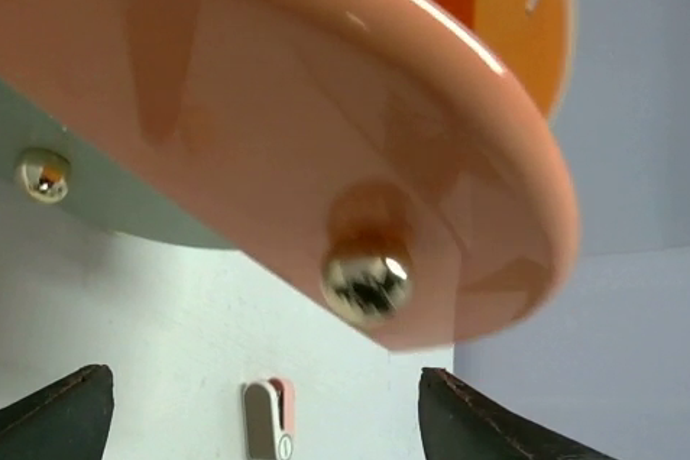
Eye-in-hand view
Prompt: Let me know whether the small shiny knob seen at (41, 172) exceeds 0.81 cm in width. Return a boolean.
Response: True

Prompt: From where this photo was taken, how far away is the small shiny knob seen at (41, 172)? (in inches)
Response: Seen from the camera, the small shiny knob seen at (41, 172) lies at a depth of 9.0 in.

